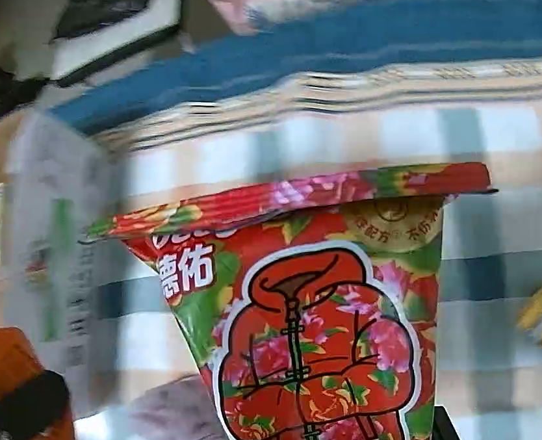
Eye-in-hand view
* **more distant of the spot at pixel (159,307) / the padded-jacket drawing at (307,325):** The spot at pixel (159,307).
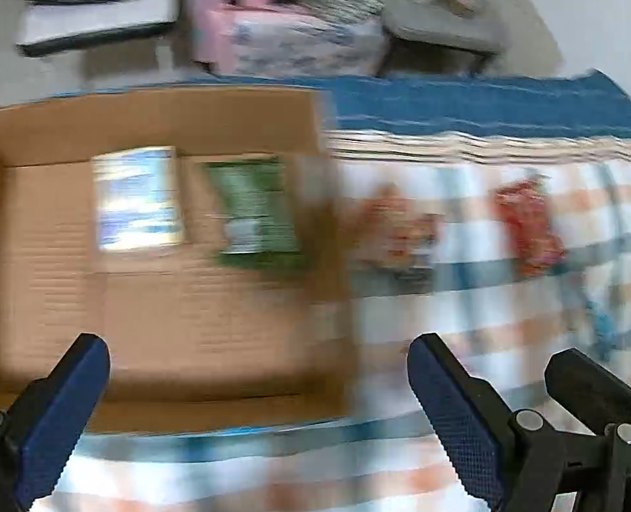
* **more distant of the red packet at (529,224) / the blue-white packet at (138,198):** The red packet.
